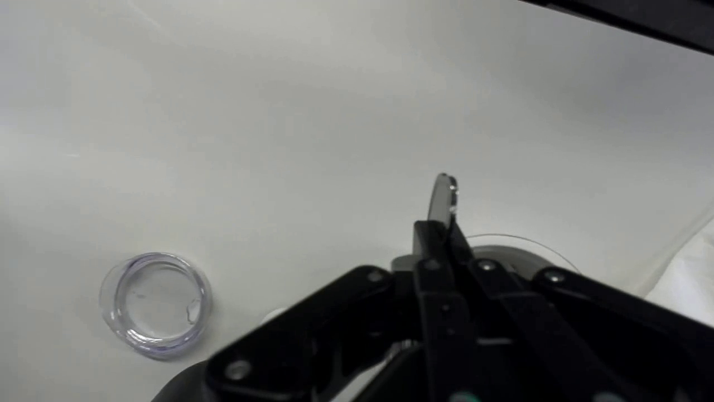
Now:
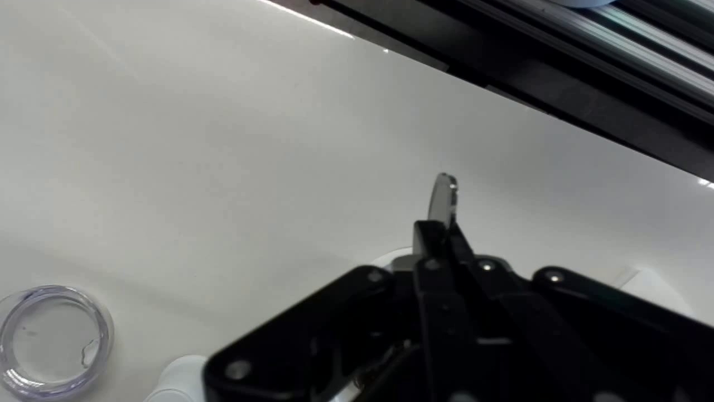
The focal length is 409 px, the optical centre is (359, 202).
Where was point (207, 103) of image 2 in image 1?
[265, 62]
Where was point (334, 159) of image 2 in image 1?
[397, 106]
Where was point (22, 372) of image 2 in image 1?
[139, 331]
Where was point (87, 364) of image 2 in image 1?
[192, 320]
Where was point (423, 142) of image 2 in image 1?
[488, 76]
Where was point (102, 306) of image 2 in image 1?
[199, 269]
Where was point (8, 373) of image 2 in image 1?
[128, 332]
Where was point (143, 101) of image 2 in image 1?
[203, 68]
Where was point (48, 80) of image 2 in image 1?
[112, 59]
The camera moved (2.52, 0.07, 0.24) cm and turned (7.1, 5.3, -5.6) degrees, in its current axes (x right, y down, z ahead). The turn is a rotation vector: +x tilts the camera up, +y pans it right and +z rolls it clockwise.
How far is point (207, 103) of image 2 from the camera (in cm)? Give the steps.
In image 1: (265, 62)
Lens distortion: small
With the camera's turn undone = (265, 62) rotated by (-7.1, -5.3, 5.6) degrees = (240, 104)
Parallax in x = 240 − 207 = 33 px
Pixels from centre = 240 − 359 = -119 px
Depth = (focal length × move right − pixels from centre × move ahead) / parallax = (409 × 2.52 − (-119) × 0.24) / 33 = (1030.68 − (-28.56)) / 33 = 1059.24 / 33 = 32.1 cm
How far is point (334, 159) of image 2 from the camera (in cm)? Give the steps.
In image 1: (397, 106)
Lens distortion: small
With the camera's turn undone = (397, 106) rotated by (-7.1, -5.3, 5.6) degrees = (365, 161)
Parallax in x = 365 − 334 = 31 px
Pixels from centre = 365 − 359 = 6 px
Depth = (focal length × move right − pixels from centre × move ahead) / parallax = (409 × 2.52 − 6 × 0.24) / 31 = (1030.68 − 1.44) / 31 = 1029.24 / 31 = 33.2 cm
